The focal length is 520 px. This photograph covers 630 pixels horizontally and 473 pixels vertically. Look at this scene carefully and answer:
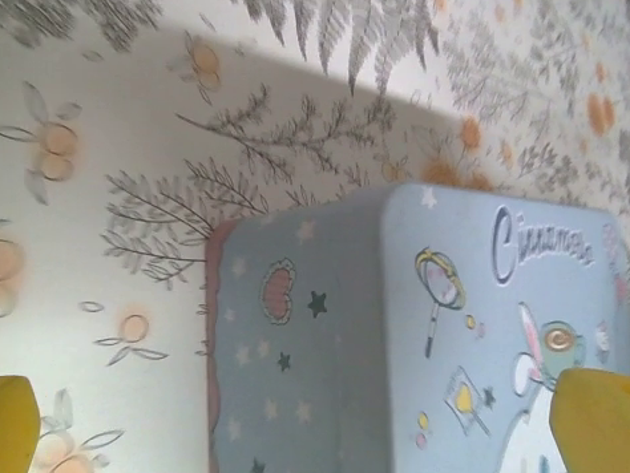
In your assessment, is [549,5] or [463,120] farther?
[549,5]

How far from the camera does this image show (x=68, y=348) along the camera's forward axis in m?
0.14

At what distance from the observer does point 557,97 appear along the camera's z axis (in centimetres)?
41.1

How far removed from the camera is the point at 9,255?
129 mm

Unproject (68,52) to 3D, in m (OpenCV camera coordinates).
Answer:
(-0.072, -0.054, 0.143)

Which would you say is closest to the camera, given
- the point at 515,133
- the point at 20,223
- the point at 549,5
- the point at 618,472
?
the point at 618,472

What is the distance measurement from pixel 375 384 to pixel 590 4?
1.732ft

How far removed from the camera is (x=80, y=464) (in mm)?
138

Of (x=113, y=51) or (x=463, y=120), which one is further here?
(x=463, y=120)

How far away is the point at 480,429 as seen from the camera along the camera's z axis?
0.14 metres

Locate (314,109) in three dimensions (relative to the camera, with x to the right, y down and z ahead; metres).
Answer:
(-0.001, -0.053, 0.214)

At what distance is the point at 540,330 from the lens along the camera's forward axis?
16.8 cm

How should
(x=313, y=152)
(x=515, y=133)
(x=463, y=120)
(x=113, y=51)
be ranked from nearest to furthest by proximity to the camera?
(x=113, y=51)
(x=313, y=152)
(x=463, y=120)
(x=515, y=133)

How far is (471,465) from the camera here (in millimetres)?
134

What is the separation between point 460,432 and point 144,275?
0.10 meters

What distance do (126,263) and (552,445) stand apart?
14.2cm

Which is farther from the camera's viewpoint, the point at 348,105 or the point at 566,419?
the point at 348,105

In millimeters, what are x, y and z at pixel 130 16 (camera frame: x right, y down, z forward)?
(-59, -70, 158)

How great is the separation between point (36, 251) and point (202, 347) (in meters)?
0.06

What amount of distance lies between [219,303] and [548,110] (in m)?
0.33

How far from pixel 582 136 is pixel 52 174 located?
0.43m

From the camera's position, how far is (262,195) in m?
0.19

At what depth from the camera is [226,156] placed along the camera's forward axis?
181 millimetres
